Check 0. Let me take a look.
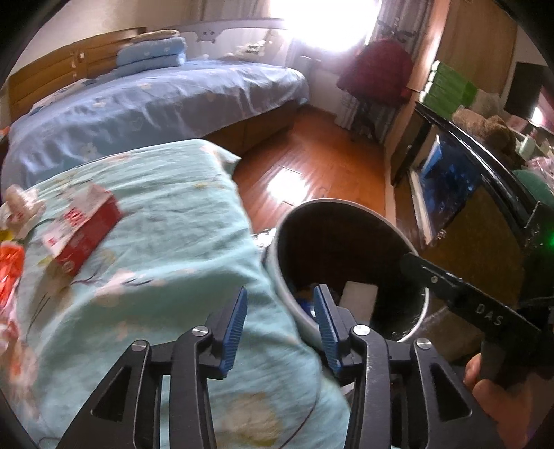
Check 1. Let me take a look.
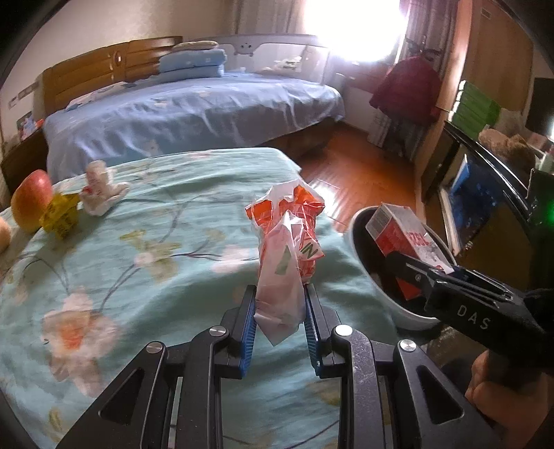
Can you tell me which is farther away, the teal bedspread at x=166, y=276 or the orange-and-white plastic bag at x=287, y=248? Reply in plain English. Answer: The teal bedspread sits farther back.
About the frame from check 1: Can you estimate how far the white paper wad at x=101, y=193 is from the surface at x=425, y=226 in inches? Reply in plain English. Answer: Somewhere around 17.6 inches.
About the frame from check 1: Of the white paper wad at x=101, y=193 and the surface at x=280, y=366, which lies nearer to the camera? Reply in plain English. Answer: The surface at x=280, y=366 is closer to the camera.
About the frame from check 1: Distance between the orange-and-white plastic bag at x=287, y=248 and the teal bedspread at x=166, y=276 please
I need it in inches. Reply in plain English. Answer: That's roughly 4.3 inches.
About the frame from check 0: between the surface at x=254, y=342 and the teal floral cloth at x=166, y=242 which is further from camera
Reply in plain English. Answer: That would be the teal floral cloth at x=166, y=242.
